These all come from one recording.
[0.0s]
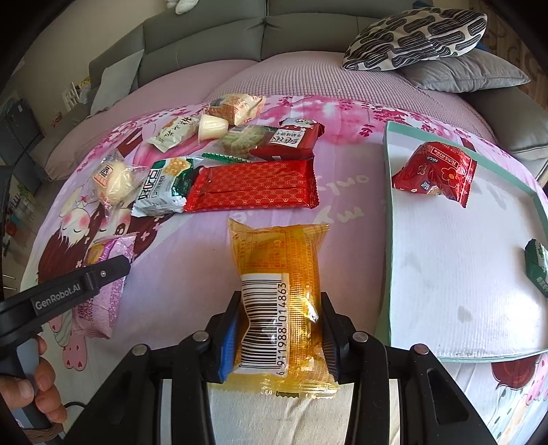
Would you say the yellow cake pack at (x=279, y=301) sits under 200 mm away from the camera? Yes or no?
Yes
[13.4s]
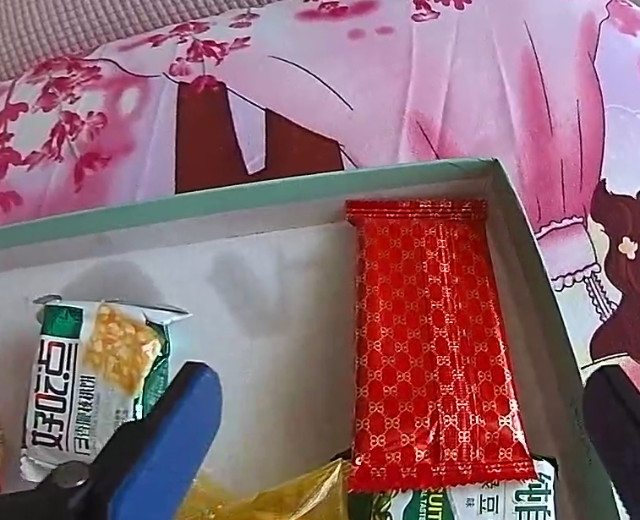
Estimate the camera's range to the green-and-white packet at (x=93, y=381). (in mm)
About 174 mm
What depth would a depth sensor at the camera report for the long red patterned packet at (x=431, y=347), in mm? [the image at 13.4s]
About 178 mm
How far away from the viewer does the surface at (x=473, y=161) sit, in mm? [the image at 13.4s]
About 203 mm
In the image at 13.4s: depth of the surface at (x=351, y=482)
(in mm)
About 153 mm
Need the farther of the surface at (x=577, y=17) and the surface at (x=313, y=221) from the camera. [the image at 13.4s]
The surface at (x=577, y=17)
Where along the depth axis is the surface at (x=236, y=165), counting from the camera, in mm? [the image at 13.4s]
About 242 mm
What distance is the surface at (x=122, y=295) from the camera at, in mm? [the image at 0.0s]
About 151 mm
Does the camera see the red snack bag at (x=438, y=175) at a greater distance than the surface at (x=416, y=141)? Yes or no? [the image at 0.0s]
No
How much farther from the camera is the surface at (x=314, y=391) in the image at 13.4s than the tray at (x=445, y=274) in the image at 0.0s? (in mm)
70 mm
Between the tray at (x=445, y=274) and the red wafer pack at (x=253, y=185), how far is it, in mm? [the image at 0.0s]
About 178 mm
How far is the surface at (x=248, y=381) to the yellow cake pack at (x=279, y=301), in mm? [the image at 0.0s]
About 42 mm
